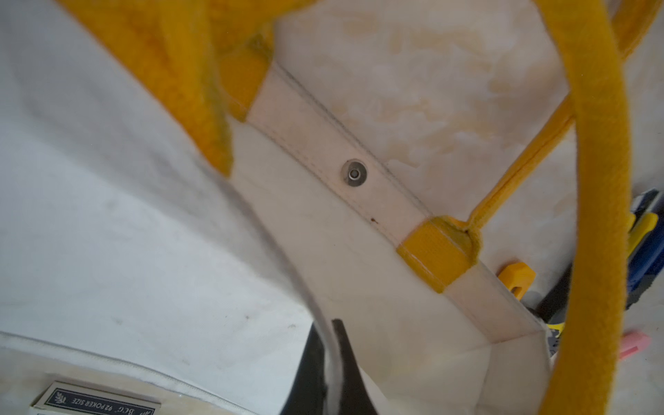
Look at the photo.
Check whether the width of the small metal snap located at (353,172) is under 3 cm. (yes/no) Yes.
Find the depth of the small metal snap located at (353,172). About 5.4 in.
